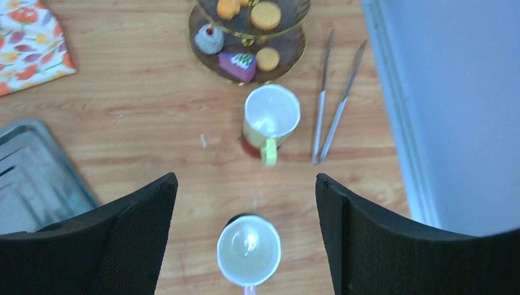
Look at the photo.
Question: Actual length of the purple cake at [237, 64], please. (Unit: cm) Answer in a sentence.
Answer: From one end to the other, the purple cake at [237, 64] is roughly 7.1 centimetres.

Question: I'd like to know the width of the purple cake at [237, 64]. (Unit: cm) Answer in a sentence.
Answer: Measured across, the purple cake at [237, 64] comes to 4.5 centimetres.

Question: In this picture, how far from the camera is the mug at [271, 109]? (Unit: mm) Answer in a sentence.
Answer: Along the camera's viewing axis, the mug at [271, 109] is 408 millimetres out.

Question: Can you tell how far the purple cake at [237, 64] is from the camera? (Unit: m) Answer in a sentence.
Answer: Seen from the camera, the purple cake at [237, 64] lies at a depth of 0.487 metres.

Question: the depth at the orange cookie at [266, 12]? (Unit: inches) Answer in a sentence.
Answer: The orange cookie at [266, 12] has a depth from the camera of 16.8 inches.

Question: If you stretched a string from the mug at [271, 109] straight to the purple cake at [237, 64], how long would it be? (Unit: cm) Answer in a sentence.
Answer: The mug at [271, 109] and the purple cake at [237, 64] sit about 13.6 centimetres from each other.

